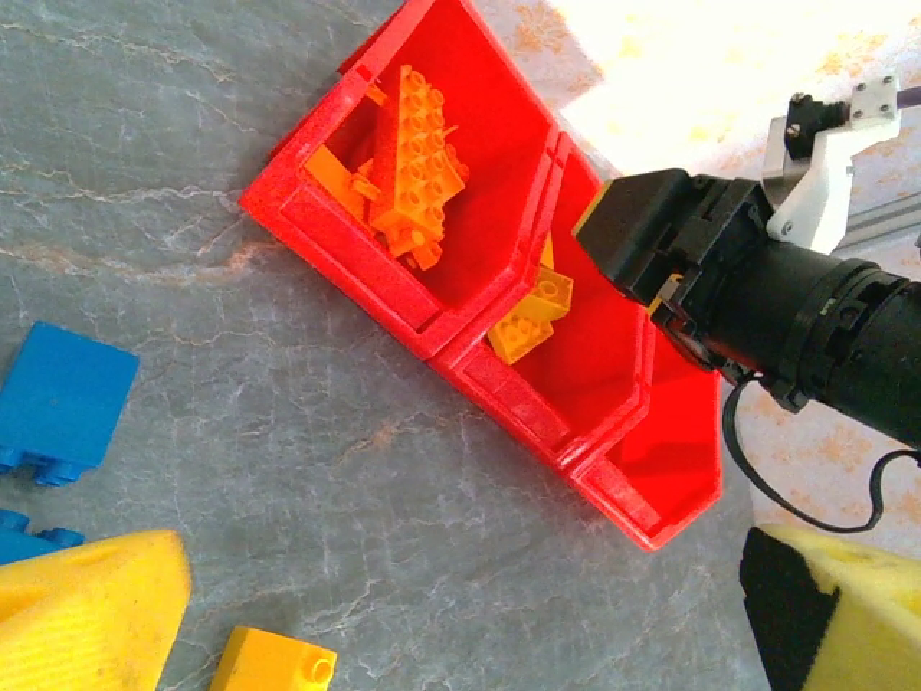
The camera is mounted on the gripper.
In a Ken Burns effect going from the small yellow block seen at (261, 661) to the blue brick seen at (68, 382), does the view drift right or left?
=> left
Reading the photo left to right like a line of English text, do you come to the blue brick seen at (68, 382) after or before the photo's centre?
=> before
